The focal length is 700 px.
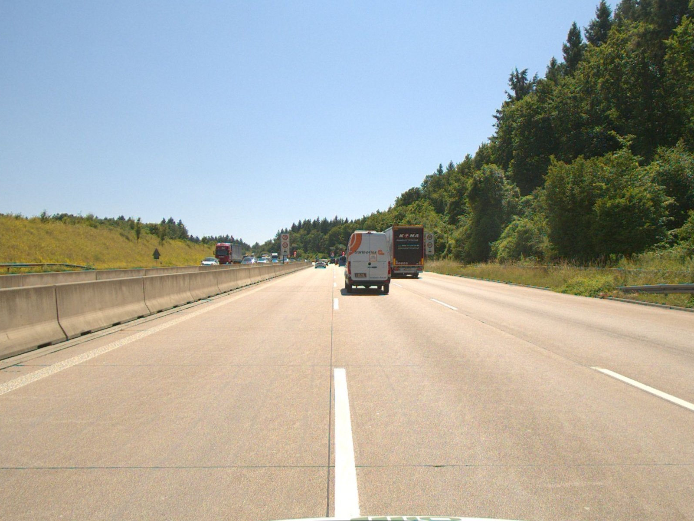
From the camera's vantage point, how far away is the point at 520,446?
571 cm

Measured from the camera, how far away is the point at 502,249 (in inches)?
2498

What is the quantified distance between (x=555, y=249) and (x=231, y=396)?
4526 centimetres

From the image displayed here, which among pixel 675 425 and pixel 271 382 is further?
pixel 271 382

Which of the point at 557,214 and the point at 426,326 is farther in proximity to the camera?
the point at 557,214

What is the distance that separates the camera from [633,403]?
24.3ft

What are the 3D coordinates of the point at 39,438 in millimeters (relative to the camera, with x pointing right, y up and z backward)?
(-2586, -1424, -5978)

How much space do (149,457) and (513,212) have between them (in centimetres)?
7031

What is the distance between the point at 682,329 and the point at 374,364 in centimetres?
865

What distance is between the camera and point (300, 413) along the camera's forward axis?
6.90 m

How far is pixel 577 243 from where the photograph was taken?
43766 mm

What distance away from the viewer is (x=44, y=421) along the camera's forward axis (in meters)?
6.68

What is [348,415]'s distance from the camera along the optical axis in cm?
705

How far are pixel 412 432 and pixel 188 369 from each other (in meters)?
4.47

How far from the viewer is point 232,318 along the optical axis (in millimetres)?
18099

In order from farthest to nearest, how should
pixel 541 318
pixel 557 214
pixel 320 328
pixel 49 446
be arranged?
1. pixel 557 214
2. pixel 541 318
3. pixel 320 328
4. pixel 49 446

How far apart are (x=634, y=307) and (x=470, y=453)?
18363 mm

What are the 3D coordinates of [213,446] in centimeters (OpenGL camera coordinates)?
(-108, -144, -573)

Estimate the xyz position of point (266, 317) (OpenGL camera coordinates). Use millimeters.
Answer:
(-2071, -1406, -18234)

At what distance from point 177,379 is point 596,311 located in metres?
14.6

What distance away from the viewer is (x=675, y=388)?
326 inches

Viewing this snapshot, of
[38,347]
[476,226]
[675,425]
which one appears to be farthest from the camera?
[476,226]

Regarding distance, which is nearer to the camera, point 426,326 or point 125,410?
point 125,410
